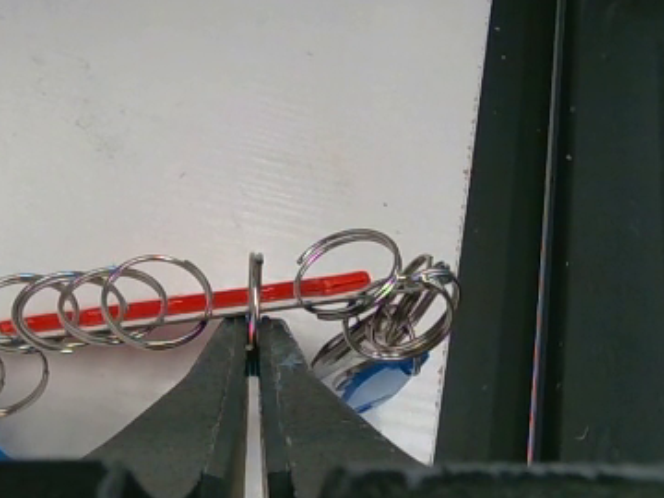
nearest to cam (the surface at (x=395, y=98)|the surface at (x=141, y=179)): surface at (x=141, y=179)
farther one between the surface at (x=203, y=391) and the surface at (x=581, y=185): surface at (x=581, y=185)
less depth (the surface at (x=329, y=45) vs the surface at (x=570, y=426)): surface at (x=570, y=426)
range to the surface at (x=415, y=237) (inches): 10.3
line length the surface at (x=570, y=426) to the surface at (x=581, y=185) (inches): 3.8
